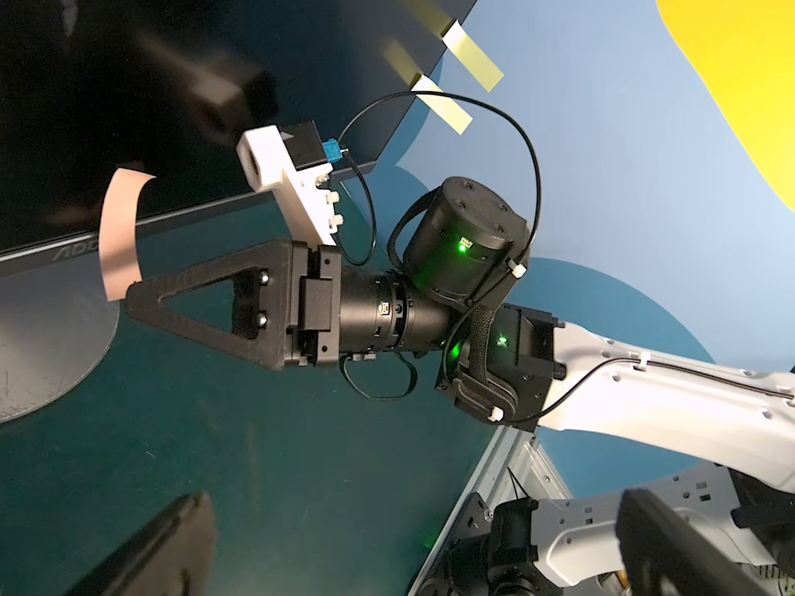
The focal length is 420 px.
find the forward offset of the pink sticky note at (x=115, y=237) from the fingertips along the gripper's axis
0.147 m.

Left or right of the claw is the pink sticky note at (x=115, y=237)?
Left.

